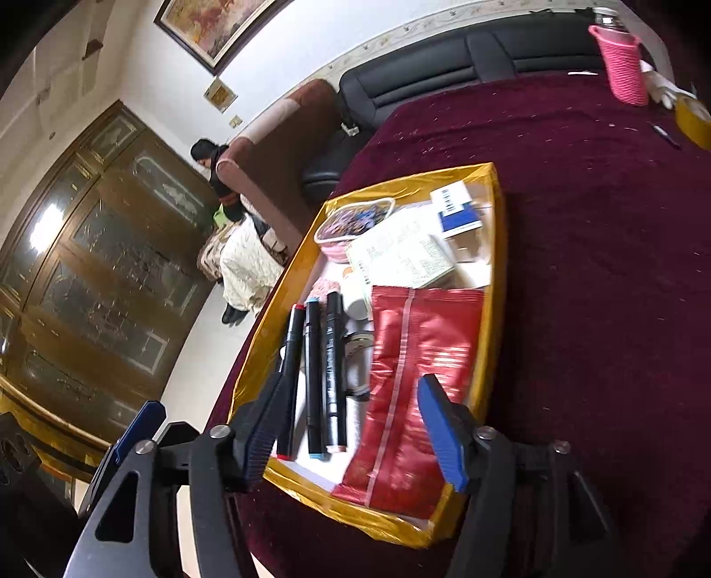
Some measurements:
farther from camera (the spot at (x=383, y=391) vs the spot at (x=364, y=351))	the spot at (x=364, y=351)
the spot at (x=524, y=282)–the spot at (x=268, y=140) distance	135.0 cm
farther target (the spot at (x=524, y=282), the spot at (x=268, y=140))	the spot at (x=268, y=140)
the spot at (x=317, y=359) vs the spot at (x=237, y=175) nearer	the spot at (x=317, y=359)
